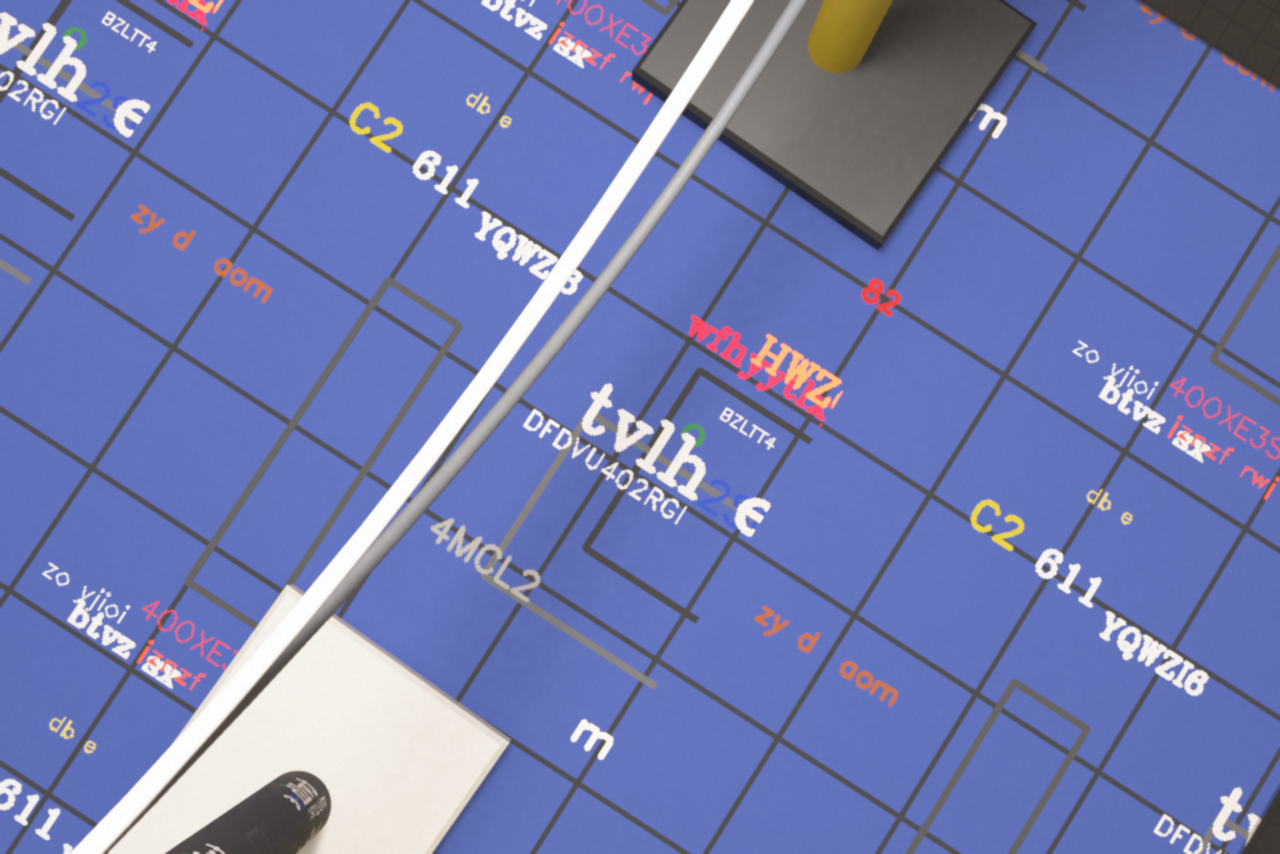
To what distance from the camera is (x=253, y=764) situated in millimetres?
551

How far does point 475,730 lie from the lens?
1.818ft

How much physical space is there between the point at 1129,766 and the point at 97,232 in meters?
0.407

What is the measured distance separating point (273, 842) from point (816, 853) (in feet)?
0.658

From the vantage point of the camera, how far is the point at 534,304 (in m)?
0.297

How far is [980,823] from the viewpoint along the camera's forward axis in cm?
57.1

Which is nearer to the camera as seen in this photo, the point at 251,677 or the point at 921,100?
the point at 251,677

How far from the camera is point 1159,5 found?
4.398 ft

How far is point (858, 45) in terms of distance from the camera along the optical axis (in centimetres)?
54.6

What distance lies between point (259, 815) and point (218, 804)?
9.5 cm

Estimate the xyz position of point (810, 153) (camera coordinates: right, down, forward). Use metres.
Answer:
(0.059, -0.095, 0.573)

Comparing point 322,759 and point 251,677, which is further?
point 322,759

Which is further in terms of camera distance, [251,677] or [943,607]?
[943,607]

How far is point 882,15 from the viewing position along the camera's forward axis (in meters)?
0.522

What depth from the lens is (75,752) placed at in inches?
22.24

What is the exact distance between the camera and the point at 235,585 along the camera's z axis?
571 millimetres

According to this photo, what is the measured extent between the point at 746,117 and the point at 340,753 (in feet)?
0.847

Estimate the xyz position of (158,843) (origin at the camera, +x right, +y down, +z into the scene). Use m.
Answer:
(-0.160, 0.139, 0.549)

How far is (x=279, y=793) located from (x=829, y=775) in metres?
0.189

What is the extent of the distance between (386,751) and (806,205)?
24.0 centimetres

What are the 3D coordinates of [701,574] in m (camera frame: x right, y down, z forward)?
(0.021, 0.052, 0.575)
